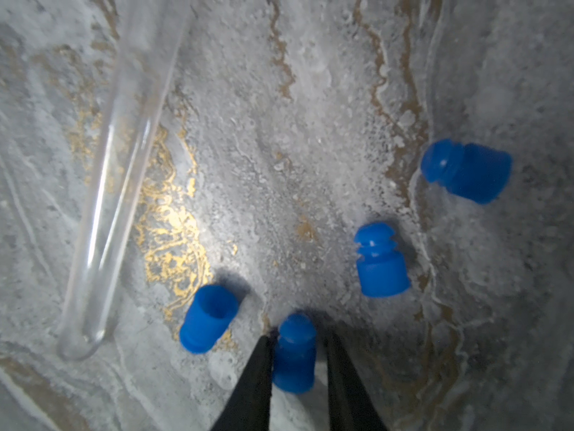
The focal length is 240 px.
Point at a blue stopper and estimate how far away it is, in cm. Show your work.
Position in the image: (294, 353)
Endpoints: (274, 352), (316, 355)
Apparent size = √((316 - 274)² + (355 - 352)²) = 42 px
True size ≈ 1.5 cm
Distance from the camera = focal length · true size / apparent size = 240 · 1.5 / 42 = 8.6 cm
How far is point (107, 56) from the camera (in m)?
0.082
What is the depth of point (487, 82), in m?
0.078
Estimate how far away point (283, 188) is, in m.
0.087
